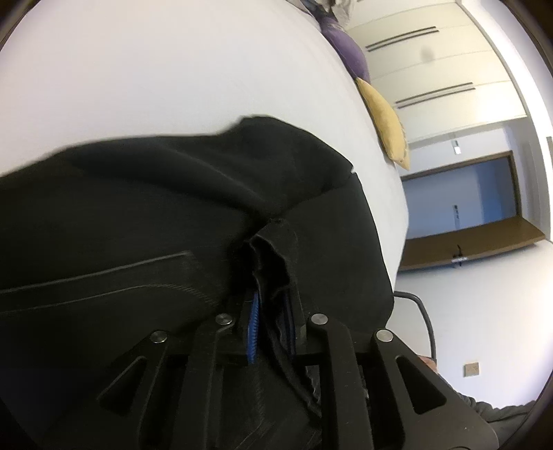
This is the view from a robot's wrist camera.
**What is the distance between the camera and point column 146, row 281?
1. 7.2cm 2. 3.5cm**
1

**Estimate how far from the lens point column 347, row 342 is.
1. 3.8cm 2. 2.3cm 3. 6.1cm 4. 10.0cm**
3

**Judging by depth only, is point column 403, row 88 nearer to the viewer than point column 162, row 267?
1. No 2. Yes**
1

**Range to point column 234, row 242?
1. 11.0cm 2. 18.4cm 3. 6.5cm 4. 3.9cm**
1

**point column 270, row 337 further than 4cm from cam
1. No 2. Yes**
2

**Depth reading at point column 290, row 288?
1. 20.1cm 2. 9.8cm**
2

